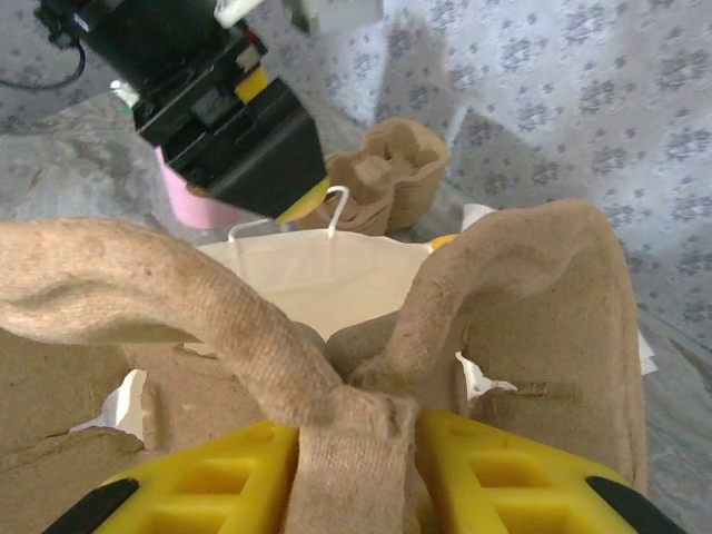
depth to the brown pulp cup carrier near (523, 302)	0.115 metres
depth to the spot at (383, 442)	0.063 metres
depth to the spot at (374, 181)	0.537 metres
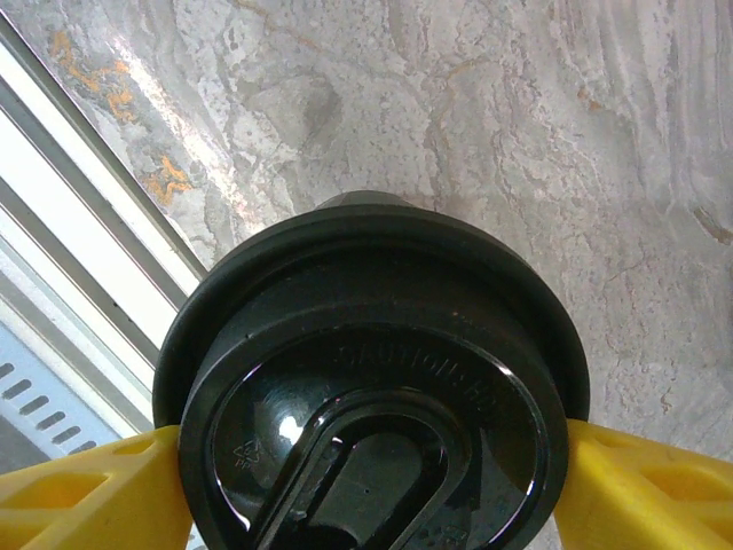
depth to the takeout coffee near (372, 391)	0.072 metres
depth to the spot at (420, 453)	0.075 metres
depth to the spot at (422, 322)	0.068 metres
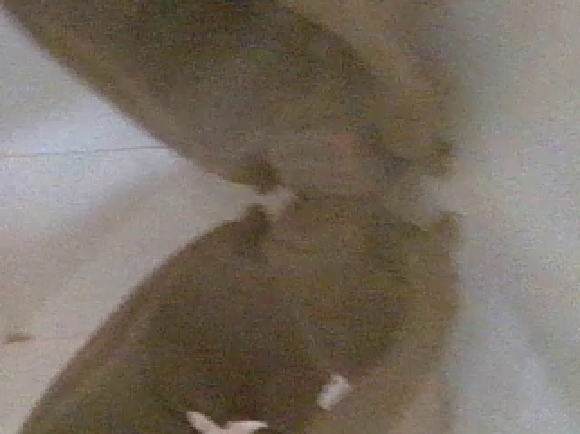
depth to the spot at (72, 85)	0.276 metres
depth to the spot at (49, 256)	0.286 metres
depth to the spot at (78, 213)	0.280 metres
